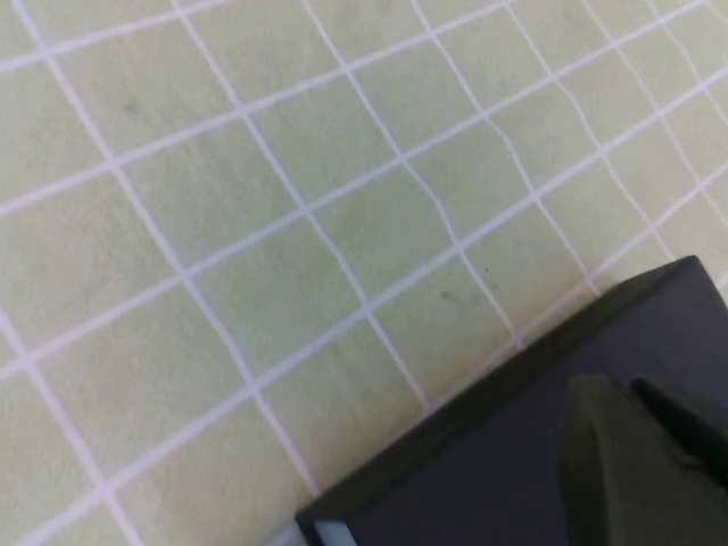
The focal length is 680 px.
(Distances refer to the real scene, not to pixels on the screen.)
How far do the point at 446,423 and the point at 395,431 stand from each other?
0.063 feet

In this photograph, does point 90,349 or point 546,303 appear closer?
point 90,349

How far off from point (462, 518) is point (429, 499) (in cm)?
1.1

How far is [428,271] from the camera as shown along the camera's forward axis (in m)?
0.246

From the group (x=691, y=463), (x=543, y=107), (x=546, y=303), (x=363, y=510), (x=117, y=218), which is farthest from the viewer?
(x=543, y=107)

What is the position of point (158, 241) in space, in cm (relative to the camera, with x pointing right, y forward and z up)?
(-6.1, 20.8, 1.2)

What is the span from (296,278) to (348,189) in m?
0.041

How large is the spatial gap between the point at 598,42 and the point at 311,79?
0.510 feet

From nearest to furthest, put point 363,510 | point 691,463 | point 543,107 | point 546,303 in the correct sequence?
point 691,463
point 363,510
point 546,303
point 543,107

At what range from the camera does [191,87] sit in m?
0.232

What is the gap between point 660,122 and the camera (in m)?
0.331

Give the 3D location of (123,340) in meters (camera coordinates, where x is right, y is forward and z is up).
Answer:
(-0.066, 0.194, -0.016)

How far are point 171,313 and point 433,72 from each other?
15.1 centimetres

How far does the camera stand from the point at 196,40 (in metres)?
0.238

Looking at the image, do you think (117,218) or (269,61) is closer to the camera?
(117,218)

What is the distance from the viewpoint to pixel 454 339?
0.243m

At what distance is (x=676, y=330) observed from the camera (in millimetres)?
250

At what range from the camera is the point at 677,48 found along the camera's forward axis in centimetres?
35.3

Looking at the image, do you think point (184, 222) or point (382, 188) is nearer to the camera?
point (184, 222)

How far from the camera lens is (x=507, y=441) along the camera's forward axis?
207 mm

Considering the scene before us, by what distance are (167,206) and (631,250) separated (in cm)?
19.4

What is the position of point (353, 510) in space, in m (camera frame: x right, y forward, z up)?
(-0.002, 0.181, -0.060)

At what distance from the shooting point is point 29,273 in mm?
190
